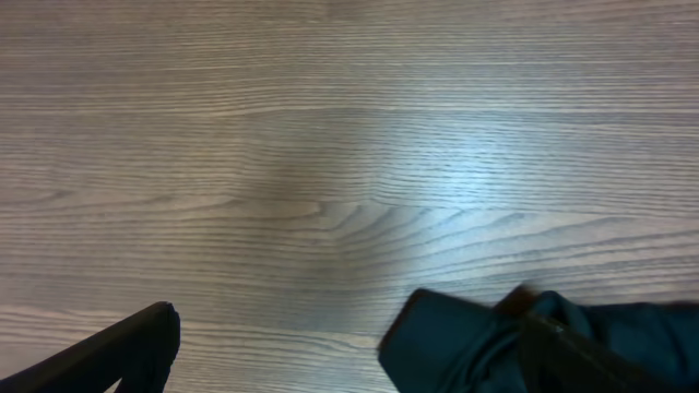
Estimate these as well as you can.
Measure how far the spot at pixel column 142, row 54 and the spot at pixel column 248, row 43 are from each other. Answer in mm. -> About 109 mm apart.
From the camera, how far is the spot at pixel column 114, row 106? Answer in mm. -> I'd say 352 mm.
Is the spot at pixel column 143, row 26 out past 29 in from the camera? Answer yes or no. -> No
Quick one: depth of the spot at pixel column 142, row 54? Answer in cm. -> About 34.8 cm from the camera.
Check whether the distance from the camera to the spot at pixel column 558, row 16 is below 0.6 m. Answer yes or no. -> Yes
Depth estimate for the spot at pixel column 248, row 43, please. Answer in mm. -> Around 339 mm.
